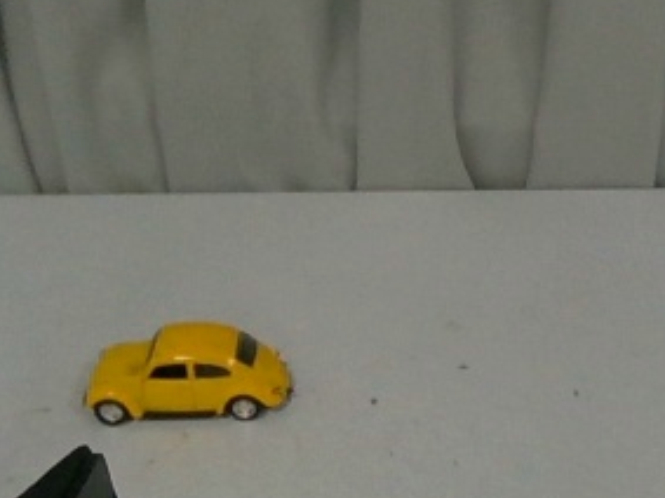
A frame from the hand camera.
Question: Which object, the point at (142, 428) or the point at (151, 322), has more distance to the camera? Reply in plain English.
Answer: The point at (151, 322) is more distant.

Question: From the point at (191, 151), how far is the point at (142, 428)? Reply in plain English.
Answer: Somewhere around 23.7 centimeters.

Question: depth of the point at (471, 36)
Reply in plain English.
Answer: 62.4 centimeters or so.

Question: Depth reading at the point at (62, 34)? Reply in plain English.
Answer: It's roughly 62.1 centimeters from the lens.

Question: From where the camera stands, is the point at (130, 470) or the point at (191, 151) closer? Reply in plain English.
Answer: The nearer one is the point at (130, 470).

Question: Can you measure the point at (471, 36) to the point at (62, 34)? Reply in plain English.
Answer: Roughly 27.0 centimeters in a straight line.

